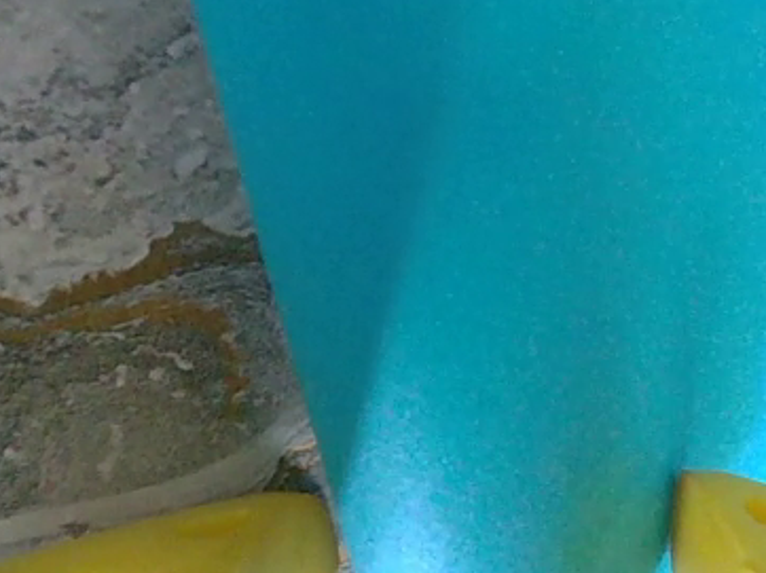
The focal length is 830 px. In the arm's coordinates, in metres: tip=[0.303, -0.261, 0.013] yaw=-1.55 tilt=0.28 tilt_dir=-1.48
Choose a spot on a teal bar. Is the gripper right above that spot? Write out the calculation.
Teal bar: at (652, 32)
Spot straight below the gripper: (483, 520)
Offset right in the image ≈ 0.015 m
Offset up in the image ≈ 0.054 m
Image right, in the arm's axes = (cos(yaw), sin(yaw)) = (cos(-1.55), sin(-1.55)) = (0.021, -1.000)
Image up, in the arm's axes = (-sin(yaw), cos(yaw)) = (1.000, 0.021)
Move = offset right × image right + offset up × image up = 0.015 × (0.021, -1.000) + 0.054 × (1.000, 0.021) = (0.054, -0.014) m
New position = tip + move = (0.303, -0.261) + (0.054, -0.014) = (0.357, -0.275) m
Length of the move = √(0.054² + (-0.014)²) = 0.056 m
Lined up (within 0.02 m)? 0.056 ≥ 0.02, so no
